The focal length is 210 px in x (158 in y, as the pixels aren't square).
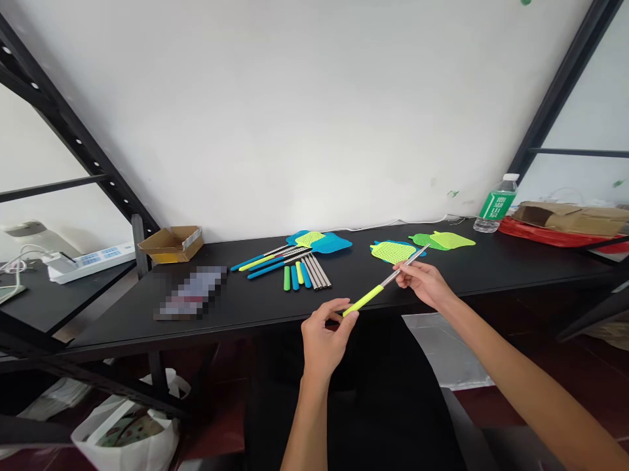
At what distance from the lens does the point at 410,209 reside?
2.296ft

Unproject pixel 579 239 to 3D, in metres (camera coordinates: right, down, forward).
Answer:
(0.684, 0.013, 0.479)

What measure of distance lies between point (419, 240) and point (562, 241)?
0.360 meters

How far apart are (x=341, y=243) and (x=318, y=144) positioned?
386mm

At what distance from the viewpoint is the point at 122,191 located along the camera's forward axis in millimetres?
597

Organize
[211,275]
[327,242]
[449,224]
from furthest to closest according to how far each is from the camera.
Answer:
1. [449,224]
2. [327,242]
3. [211,275]

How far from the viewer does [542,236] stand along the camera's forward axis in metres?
0.521

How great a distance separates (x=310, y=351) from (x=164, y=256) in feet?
1.717

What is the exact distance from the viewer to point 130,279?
60.0cm

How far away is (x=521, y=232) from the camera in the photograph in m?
0.557

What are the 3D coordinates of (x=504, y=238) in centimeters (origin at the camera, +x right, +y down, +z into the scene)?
(59.8, 1.0, 60.2)

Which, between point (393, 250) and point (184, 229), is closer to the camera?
point (393, 250)

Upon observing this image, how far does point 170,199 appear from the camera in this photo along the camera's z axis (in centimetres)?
65.5

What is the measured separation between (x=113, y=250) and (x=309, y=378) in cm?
72.1

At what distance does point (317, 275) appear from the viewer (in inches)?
18.98

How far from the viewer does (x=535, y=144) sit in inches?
21.52

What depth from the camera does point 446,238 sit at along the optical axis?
599mm

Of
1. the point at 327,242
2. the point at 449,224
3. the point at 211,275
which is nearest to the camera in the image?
the point at 211,275

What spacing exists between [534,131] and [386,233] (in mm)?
544

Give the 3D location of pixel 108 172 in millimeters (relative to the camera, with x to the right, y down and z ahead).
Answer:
(-487, -200, 545)

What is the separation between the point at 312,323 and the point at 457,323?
23.8cm

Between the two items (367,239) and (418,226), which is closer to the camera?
(367,239)
